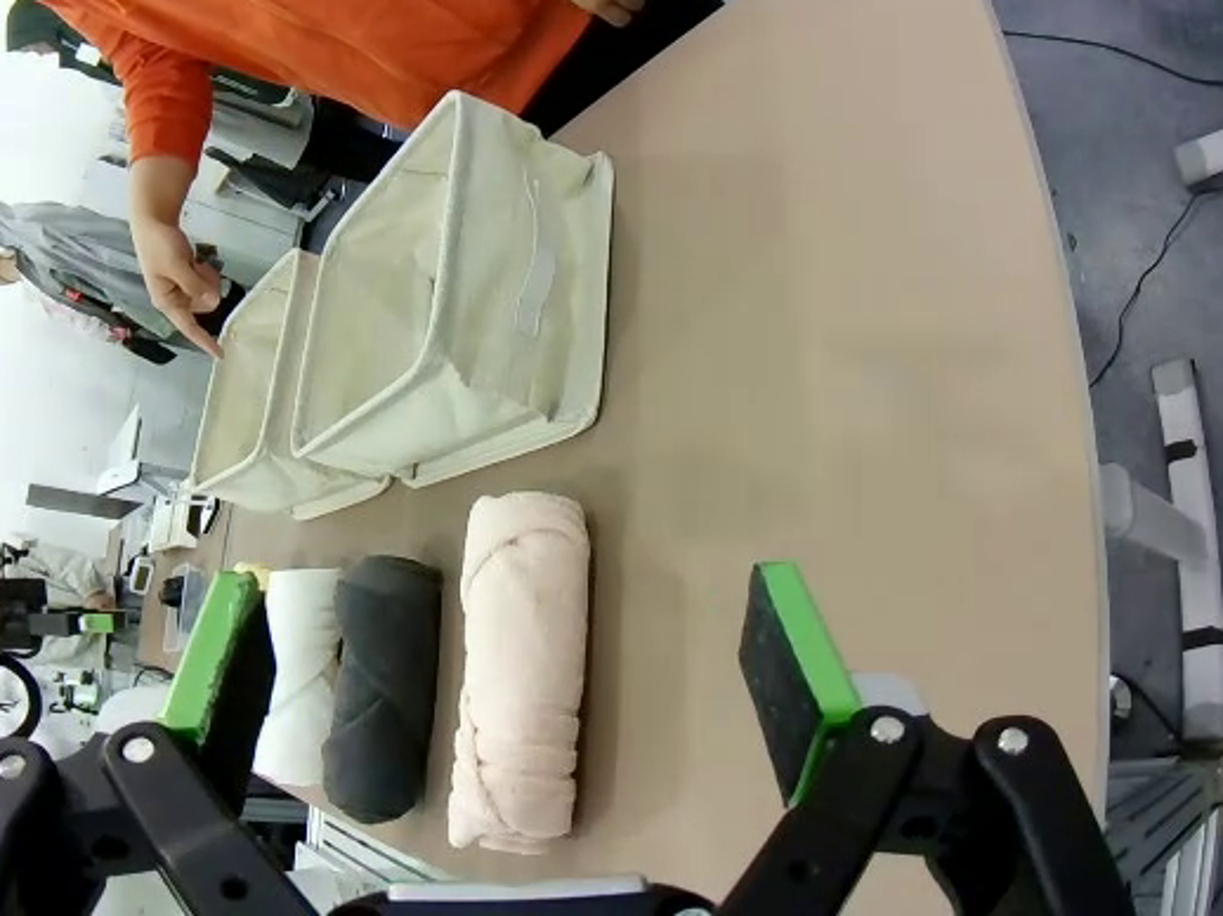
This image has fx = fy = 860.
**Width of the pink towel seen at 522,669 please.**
about 7.2 centimeters

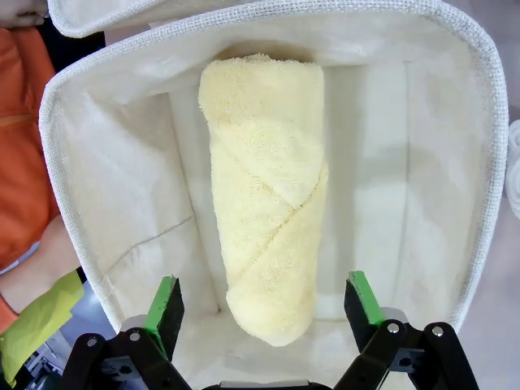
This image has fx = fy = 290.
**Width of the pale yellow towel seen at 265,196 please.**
about 7.7 centimeters

